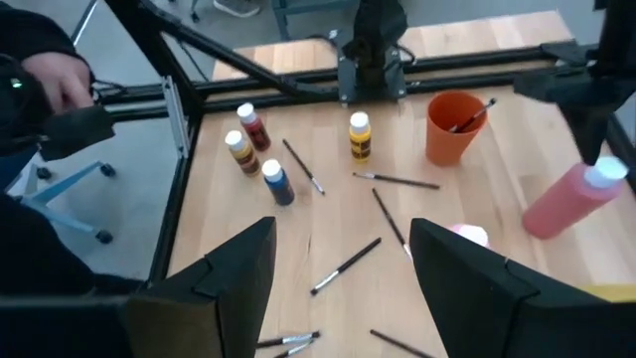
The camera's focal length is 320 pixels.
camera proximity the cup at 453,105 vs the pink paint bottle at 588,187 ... the pink paint bottle
